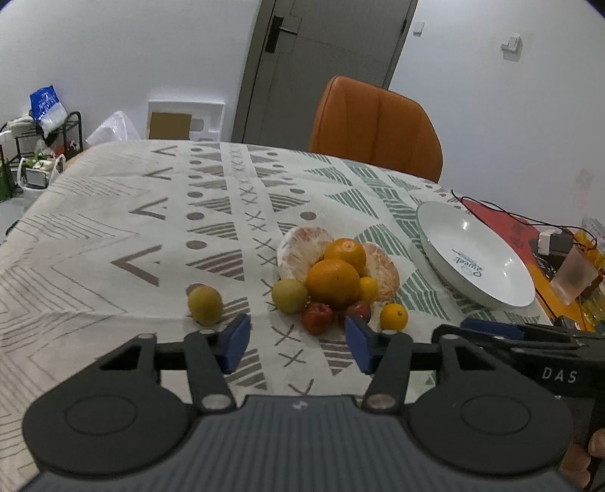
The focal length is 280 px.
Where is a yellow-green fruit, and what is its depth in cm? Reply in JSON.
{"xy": [204, 301], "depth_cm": 18.1}
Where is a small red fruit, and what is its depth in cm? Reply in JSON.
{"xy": [318, 315], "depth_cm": 20.0}
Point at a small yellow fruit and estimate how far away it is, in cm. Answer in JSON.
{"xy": [393, 316], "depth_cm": 21.7}
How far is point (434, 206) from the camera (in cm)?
37.2
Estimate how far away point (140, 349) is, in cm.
8.1
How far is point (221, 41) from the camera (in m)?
1.159
